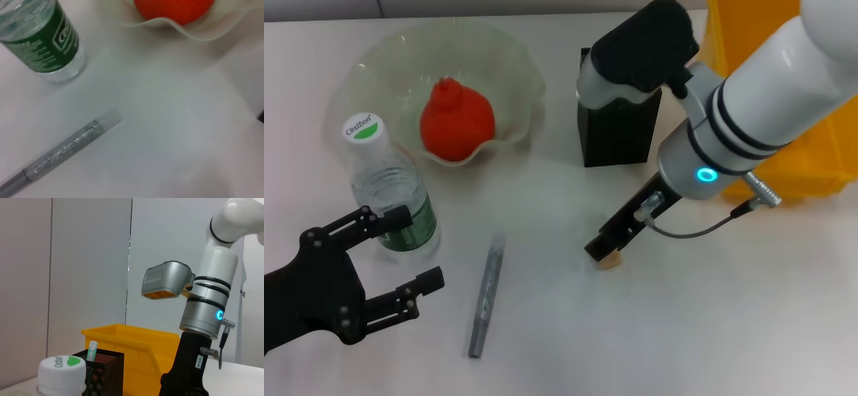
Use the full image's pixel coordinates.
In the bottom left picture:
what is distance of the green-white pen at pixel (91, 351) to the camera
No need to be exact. About 43 centimeters.
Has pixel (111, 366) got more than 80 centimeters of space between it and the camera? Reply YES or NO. NO.
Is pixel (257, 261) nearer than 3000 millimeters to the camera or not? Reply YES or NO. YES.
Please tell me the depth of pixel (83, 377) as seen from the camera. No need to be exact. Pixel (83, 377) sits about 18 centimeters away.
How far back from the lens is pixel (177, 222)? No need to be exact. Roughly 90 centimeters.
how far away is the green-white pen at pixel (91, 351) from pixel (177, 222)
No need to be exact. 64 centimeters or so.
